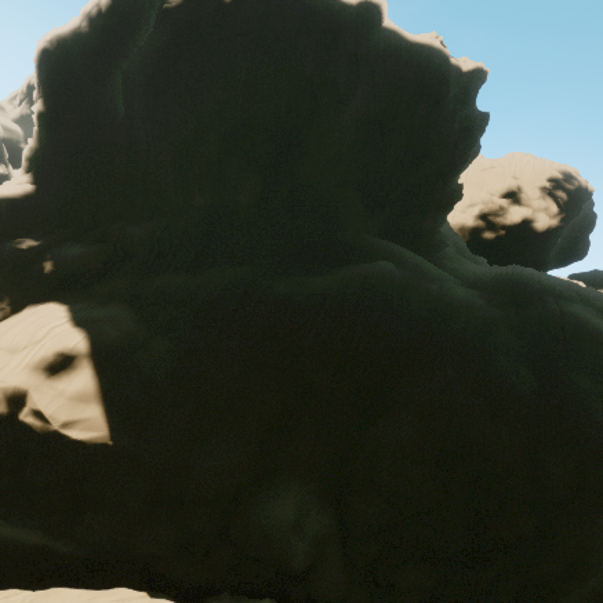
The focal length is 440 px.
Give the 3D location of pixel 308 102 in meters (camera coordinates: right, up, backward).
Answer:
(0.46, 13.38, -28.16)

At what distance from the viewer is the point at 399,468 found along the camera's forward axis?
76.0 feet

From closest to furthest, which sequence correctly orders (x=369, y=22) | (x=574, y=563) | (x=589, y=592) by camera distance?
(x=574, y=563) < (x=589, y=592) < (x=369, y=22)

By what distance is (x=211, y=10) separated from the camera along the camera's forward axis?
25.0 meters

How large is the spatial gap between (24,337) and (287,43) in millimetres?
23344

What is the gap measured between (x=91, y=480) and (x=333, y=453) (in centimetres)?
1211

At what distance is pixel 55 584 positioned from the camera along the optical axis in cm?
2259

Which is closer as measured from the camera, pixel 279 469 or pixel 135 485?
pixel 135 485

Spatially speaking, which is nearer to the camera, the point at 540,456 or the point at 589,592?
the point at 540,456

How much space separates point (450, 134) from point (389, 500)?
2820cm

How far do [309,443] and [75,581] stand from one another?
12.8 meters

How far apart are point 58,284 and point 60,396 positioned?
367 inches

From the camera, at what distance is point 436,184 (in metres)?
35.6

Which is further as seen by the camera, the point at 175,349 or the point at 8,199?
the point at 8,199

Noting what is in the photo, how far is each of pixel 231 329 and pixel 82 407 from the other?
902 centimetres

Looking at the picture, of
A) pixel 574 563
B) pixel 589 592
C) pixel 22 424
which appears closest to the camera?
pixel 22 424

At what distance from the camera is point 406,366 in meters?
27.3

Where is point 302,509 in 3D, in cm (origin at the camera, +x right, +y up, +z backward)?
(8, -1007, -2322)

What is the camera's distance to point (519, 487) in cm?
2184

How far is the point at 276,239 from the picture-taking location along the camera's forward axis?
3181 cm

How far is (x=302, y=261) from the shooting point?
104ft

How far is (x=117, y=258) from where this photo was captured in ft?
101

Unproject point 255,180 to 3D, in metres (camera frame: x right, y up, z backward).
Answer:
(-3.20, 8.63, -30.23)
